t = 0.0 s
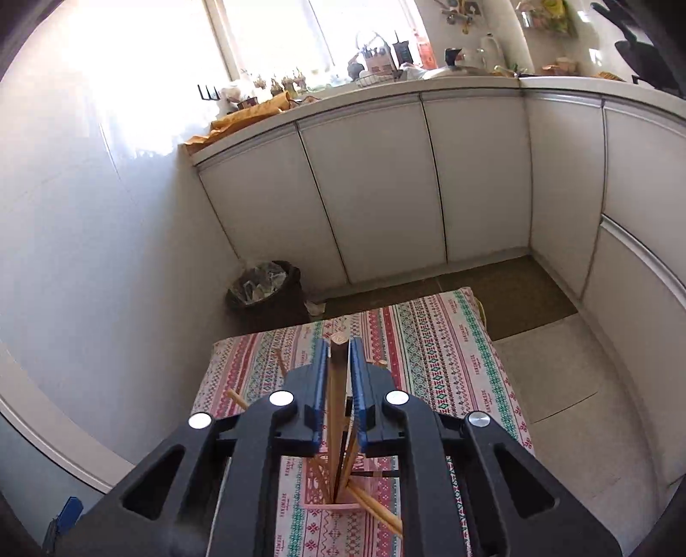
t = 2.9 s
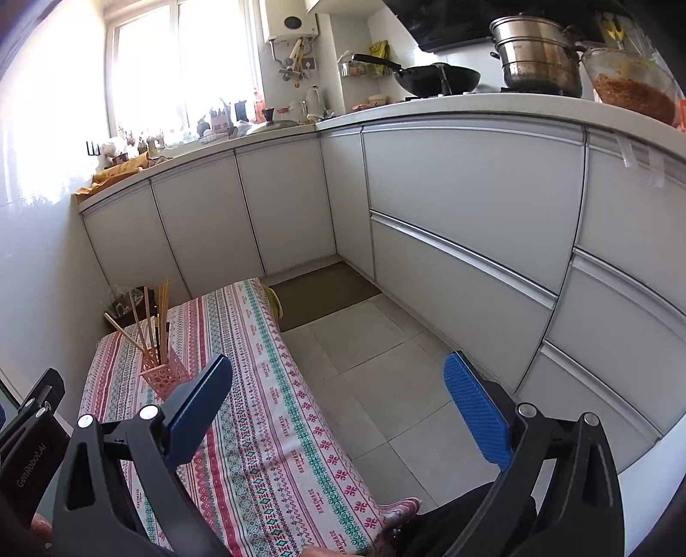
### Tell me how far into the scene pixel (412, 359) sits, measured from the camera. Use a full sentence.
Pixel (412, 359) is at a depth of 33.5in.

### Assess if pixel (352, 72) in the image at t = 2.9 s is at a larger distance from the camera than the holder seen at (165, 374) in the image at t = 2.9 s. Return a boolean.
true

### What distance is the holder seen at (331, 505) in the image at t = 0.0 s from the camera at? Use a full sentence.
From where the picture was taken, the holder seen at (331, 505) in the image at t = 0.0 s is about 7.8in away.

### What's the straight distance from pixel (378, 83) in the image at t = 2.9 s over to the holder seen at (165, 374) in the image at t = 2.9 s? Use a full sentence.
The direct distance between pixel (378, 83) in the image at t = 2.9 s and the holder seen at (165, 374) in the image at t = 2.9 s works out to 68.8in.

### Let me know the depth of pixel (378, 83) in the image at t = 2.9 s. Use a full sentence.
The camera is separated from pixel (378, 83) in the image at t = 2.9 s by 50.0in.

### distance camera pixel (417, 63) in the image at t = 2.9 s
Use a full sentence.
As far as I can tell, pixel (417, 63) in the image at t = 2.9 s is 38.0in from the camera.

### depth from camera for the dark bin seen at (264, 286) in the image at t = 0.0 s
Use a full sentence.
As far as I can tell, the dark bin seen at (264, 286) in the image at t = 0.0 s is 36.6in from the camera.

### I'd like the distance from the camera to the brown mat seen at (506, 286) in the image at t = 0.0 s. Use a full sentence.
The distance from the camera to the brown mat seen at (506, 286) in the image at t = 0.0 s comes out to 34.9in.

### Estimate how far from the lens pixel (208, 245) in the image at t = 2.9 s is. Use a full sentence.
The photo places pixel (208, 245) in the image at t = 2.9 s at a depth of 43.4in.

